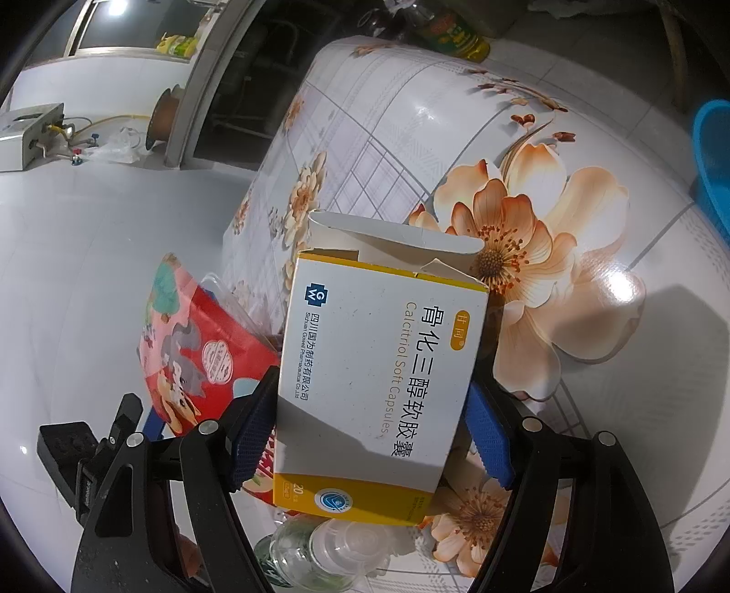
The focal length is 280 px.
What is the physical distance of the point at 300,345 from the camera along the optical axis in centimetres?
9.4

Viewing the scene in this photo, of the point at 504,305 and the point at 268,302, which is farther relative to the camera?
the point at 268,302

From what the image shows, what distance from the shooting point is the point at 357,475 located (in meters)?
0.095

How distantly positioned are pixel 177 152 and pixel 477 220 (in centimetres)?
111.0

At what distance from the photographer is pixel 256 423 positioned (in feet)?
0.260

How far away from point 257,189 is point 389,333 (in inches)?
21.20

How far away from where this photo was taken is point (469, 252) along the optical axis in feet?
0.317

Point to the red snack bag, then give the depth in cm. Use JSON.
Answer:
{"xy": [192, 347], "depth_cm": 14.4}

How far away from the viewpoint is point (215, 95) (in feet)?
2.303

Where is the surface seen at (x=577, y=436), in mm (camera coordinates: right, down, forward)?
(73, 49, 72)

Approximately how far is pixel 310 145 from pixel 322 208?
0.120 metres

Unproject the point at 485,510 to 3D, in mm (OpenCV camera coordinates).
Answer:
(51, 96, 94)

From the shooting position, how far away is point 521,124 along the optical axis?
99 millimetres

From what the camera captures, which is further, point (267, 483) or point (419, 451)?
point (267, 483)

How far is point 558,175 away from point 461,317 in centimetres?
7.0

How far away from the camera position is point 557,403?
8.1cm

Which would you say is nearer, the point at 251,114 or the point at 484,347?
the point at 484,347

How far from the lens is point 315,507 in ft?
0.312
